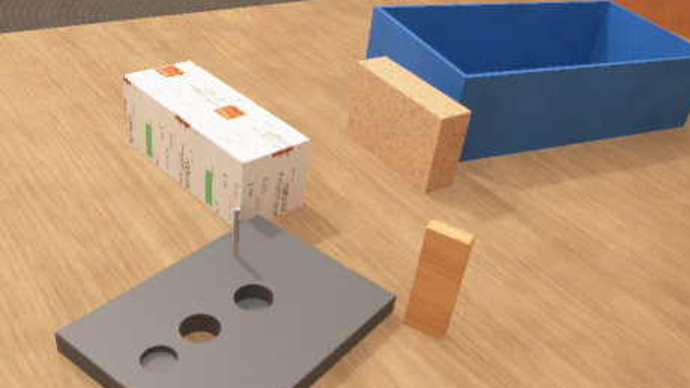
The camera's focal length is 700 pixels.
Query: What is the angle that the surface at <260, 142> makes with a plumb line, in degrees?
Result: 90 deg.
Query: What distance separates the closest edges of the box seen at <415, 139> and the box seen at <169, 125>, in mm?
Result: 101 mm.
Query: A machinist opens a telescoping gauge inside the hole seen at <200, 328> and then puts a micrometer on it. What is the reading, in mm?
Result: 24 mm.
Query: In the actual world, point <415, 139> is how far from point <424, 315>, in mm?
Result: 183 mm.
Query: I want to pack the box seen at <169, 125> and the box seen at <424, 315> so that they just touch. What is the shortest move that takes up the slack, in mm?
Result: 134 mm.
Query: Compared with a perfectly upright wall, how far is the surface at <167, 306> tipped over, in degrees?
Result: 90 deg.
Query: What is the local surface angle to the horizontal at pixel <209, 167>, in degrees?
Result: 90 deg.
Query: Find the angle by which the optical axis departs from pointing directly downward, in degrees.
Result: 56 deg.
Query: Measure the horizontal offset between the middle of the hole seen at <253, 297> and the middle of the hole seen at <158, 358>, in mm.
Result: 72 mm.
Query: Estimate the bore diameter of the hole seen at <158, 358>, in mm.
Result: 20 mm.
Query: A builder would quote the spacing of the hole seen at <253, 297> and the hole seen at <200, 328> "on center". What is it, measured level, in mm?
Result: 41 mm.
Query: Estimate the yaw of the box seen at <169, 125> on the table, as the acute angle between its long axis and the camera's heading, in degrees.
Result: 49 deg.
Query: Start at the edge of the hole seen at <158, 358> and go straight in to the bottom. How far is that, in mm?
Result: 5 mm.
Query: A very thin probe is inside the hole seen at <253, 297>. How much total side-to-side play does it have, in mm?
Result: 25 mm.
